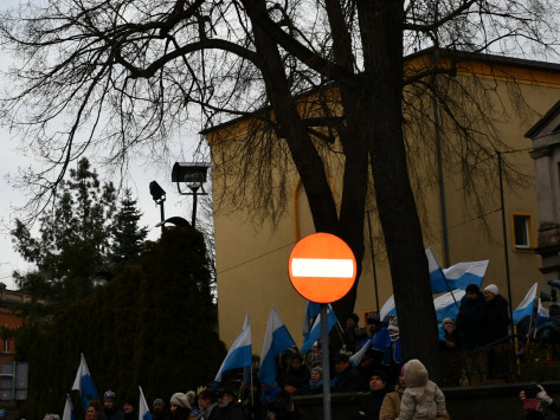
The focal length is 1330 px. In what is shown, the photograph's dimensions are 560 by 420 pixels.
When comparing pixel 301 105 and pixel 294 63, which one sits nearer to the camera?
pixel 294 63

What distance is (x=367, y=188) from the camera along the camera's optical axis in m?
22.7

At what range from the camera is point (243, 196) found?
24.2m

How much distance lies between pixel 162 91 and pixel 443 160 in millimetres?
5148

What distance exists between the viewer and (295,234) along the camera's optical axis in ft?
176

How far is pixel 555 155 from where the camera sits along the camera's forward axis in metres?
44.8

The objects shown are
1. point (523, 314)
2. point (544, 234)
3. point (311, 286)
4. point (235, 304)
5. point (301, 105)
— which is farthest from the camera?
point (235, 304)

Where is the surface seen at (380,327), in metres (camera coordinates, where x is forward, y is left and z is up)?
(20.89, -1.56, -1.83)

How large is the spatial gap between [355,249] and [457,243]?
26.0 metres

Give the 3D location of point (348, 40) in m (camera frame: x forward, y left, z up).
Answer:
(17.87, -0.91, 2.26)

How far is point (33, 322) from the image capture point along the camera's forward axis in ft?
219

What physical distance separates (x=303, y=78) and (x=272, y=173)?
4.77m

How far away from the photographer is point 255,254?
57091 mm

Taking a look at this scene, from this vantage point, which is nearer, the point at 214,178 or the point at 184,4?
the point at 184,4

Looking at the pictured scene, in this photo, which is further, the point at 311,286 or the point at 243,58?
the point at 243,58

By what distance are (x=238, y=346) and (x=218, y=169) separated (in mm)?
4332

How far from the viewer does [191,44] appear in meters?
20.1

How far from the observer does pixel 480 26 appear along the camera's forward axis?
17.3 metres

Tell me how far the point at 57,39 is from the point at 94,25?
0.72 m

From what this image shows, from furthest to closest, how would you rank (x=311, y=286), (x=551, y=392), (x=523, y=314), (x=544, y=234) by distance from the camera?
(x=544, y=234) → (x=523, y=314) → (x=551, y=392) → (x=311, y=286)

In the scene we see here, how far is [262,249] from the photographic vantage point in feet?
186

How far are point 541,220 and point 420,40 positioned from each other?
2854cm

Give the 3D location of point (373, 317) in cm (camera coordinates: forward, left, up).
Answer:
(2118, -147, -170)
